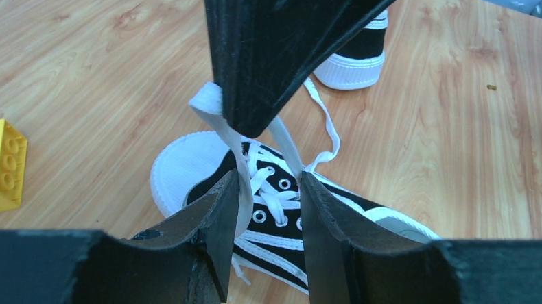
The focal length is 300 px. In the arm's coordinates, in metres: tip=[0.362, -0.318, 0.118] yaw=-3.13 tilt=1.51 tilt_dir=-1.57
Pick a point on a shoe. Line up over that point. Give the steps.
Shoe: at (195, 160)
Where the gripper would land: (270, 177)
Offset right in the image ≈ -0.051 m
Offset up in the image ≈ 0.046 m
Image right, in the arm's axes = (cos(yaw), sin(yaw)) = (cos(-3.13), sin(-3.13)) = (-1.000, -0.012)
Image up, in the arm's axes = (-sin(yaw), cos(yaw)) = (0.012, -1.000)
Move = offset right × image right + offset up × image up = -0.051 × (-1.000, -0.012) + 0.046 × (0.012, -1.000) = (0.052, -0.045) m
Goal = tip + move = (0.362, -0.318) + (0.052, -0.045) = (0.414, -0.363) m
Length of the move = √(0.052² + (-0.045)²) = 0.069 m
Already lined up (within 0.02 m)? 0.069 ≥ 0.02, so no
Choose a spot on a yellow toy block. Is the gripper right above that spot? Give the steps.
Yellow toy block: at (1, 143)
Where the gripper would land: (270, 177)
Offset right in the image ≈ -0.196 m
Offset up in the image ≈ 0.054 m
Image right, in the arm's axes = (cos(yaw), sin(yaw)) = (cos(-3.13), sin(-3.13)) = (-1.000, -0.012)
Image up, in the arm's axes = (-sin(yaw), cos(yaw)) = (0.012, -1.000)
Move = offset right × image right + offset up × image up = -0.196 × (-1.000, -0.012) + 0.054 × (0.012, -1.000) = (0.197, -0.052) m
Goal = tip + move = (0.362, -0.318) + (0.197, -0.052) = (0.559, -0.370) m
Length of the move = √(0.197² + (-0.052)²) = 0.204 m
Lined up (within 0.02 m)? 0.204 ≥ 0.02, so no
